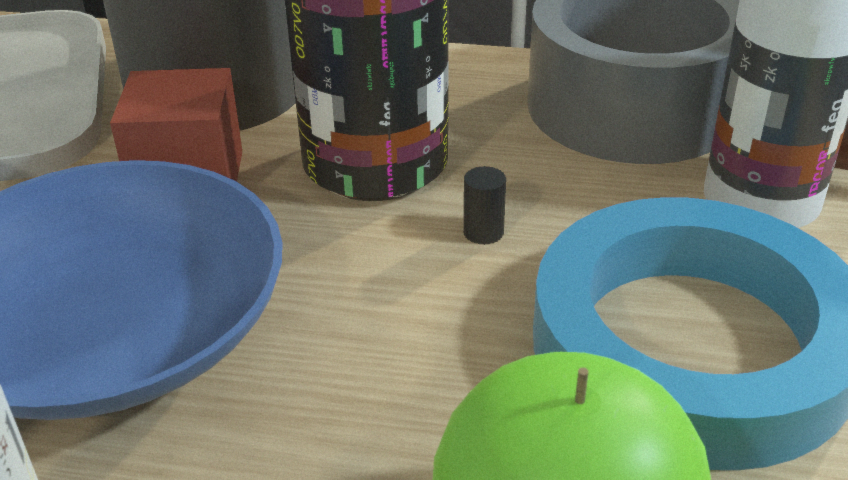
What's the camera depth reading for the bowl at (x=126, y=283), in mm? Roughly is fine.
379 millimetres
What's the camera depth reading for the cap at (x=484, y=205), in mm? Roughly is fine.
389 millimetres
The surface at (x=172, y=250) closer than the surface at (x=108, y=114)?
yes
